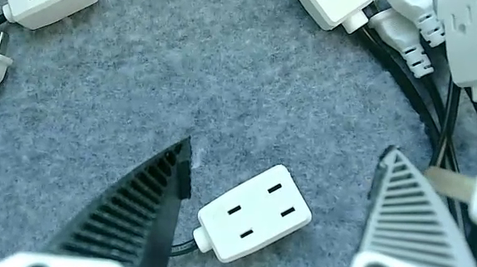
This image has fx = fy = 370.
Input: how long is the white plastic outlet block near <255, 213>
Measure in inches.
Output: 2.1 in.
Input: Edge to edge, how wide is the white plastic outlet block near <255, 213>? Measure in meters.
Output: 0.029 m.
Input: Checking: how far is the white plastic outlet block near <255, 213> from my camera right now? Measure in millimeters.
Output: 172 mm.
